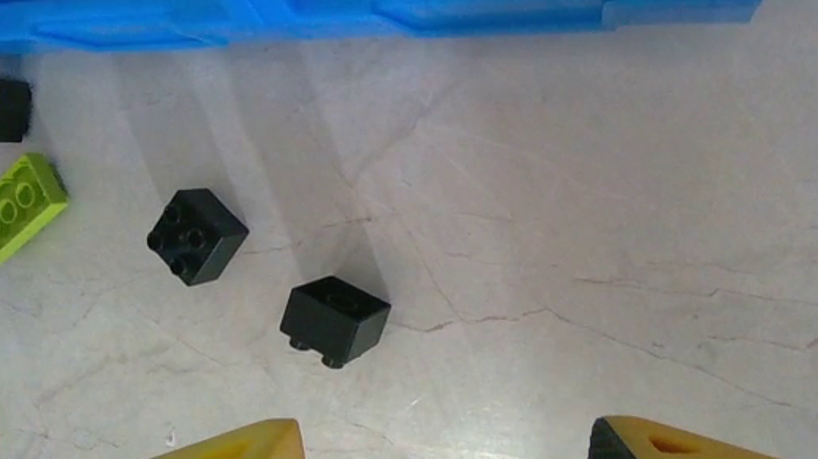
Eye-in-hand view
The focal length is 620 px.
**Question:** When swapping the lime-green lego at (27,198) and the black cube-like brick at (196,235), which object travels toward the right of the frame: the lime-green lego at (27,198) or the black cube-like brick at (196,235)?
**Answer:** The lime-green lego.

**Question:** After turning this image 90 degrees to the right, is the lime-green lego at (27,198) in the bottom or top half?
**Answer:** Top.

